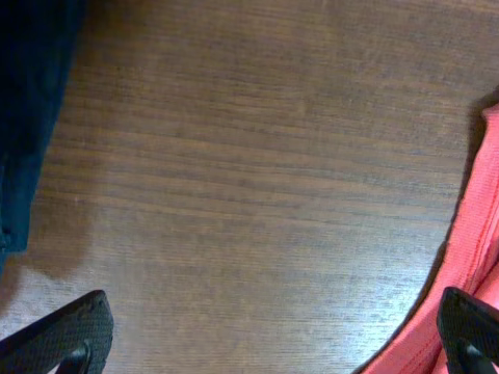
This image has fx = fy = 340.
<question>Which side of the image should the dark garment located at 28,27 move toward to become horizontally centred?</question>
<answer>Right</answer>
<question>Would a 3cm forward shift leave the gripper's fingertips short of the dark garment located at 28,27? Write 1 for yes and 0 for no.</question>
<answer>1</answer>
